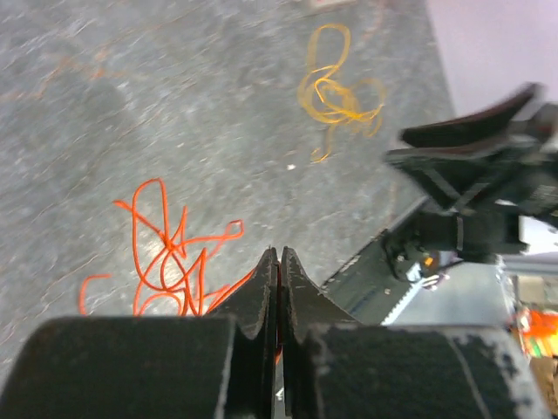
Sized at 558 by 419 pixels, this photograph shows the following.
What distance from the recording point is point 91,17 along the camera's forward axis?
0.919 ft

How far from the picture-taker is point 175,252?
315 mm

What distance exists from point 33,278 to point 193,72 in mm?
226

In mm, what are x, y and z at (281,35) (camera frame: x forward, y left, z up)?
(408, 4, 210)

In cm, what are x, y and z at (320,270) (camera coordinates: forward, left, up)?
(43.0, -4.5, -7.5)

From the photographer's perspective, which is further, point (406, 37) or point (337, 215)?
point (406, 37)

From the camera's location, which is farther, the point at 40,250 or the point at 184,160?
the point at 184,160

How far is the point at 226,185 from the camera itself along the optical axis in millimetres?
352

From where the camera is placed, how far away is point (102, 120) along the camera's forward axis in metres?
0.282

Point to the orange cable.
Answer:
[166, 253]

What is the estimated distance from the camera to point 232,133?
1.180 ft

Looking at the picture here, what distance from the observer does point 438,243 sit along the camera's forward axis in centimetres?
52.6

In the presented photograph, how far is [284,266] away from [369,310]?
40.0 cm

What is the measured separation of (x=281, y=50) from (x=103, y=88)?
212 millimetres

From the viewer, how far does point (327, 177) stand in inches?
17.54

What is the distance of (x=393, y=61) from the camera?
558 mm

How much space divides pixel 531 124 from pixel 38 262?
0.381 m

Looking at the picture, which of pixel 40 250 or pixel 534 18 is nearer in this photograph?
pixel 40 250
